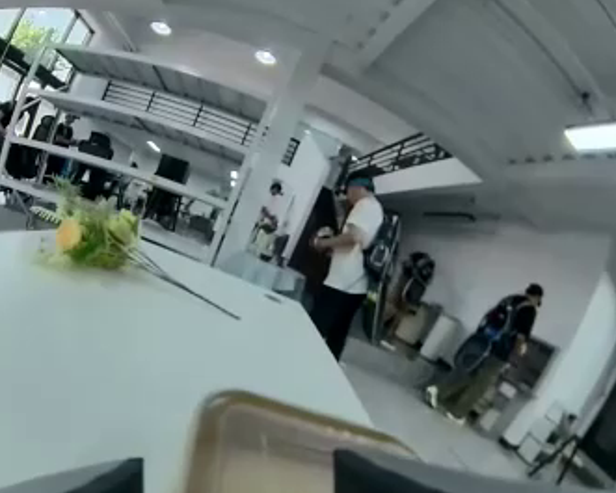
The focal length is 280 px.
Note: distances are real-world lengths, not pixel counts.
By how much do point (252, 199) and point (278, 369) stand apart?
2.260m

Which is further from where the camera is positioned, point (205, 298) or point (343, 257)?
point (343, 257)

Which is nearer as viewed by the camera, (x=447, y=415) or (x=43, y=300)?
(x=43, y=300)

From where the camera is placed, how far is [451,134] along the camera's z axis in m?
3.028

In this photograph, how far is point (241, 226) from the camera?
95.80 inches

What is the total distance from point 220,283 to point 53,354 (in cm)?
47.5

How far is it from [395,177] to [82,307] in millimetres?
5625

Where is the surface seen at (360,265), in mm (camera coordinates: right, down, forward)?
(362, 123, 2016)

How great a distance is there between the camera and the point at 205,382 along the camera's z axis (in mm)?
220

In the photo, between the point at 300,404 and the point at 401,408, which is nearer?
the point at 300,404

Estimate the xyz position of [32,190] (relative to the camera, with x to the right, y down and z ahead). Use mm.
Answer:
(-2058, -594, 1587)

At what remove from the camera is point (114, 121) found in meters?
2.153

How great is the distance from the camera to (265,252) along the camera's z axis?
245.6cm

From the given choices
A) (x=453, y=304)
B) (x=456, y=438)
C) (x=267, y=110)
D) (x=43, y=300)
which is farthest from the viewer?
(x=453, y=304)

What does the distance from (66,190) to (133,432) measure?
0.380 m

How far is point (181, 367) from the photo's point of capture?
0.224 m

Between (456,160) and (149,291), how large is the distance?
459.1 cm

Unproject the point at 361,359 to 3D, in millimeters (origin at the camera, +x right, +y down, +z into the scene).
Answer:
(675, 1288, 3169)

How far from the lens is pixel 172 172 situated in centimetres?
368.7

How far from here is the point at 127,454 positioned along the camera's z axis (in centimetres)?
10.5

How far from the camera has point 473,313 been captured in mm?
4339

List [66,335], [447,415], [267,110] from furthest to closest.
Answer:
[447,415] → [267,110] → [66,335]

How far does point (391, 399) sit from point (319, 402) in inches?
113.62
